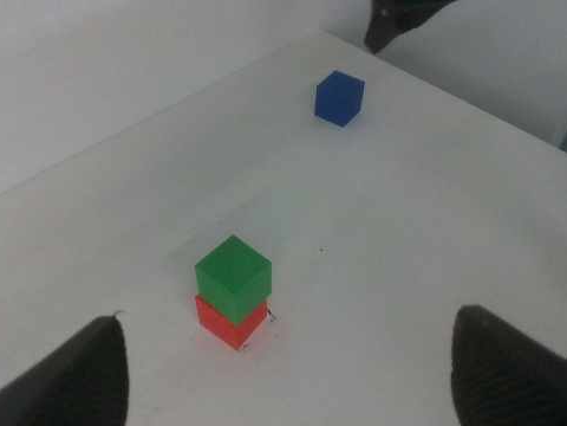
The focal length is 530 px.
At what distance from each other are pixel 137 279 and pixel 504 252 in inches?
16.15

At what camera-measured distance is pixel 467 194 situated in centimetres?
65.9

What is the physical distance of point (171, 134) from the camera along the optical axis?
0.74 meters

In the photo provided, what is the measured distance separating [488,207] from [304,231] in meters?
0.22

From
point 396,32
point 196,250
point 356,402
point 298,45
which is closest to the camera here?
point 356,402

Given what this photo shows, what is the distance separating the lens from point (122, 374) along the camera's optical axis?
0.371 ft

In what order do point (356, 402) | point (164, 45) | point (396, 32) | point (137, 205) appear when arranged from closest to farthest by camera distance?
1. point (356, 402)
2. point (396, 32)
3. point (137, 205)
4. point (164, 45)

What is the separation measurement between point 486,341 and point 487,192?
1.970ft

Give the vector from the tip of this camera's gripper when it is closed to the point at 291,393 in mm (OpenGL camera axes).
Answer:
(5, -140, -384)

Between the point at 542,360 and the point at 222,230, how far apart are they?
0.56 m

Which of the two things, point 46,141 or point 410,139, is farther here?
point 410,139

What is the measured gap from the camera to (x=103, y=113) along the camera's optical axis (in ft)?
2.34

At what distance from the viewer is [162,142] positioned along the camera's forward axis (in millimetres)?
734

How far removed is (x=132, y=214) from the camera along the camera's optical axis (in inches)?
25.65

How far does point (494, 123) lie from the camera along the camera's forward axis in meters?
0.74

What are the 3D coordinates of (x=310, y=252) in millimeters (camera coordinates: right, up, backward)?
(30, -45, -607)

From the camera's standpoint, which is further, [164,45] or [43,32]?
[164,45]

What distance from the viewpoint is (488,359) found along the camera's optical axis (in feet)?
0.33

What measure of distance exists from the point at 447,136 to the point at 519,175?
0.10 meters

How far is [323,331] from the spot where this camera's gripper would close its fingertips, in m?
0.44

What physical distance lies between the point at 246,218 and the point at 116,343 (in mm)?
534

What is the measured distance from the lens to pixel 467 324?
0.11 meters

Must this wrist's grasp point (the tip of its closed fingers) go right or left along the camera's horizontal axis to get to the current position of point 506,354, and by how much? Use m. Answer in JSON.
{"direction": "right", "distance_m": 0.036}

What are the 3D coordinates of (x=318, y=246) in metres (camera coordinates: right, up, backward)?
(0.040, -0.039, -0.613)

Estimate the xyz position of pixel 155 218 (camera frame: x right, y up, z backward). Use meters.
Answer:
(-0.156, -0.006, -0.648)

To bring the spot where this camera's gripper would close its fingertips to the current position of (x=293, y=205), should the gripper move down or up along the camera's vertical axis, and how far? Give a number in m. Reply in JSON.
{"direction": "up", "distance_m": 0.039}
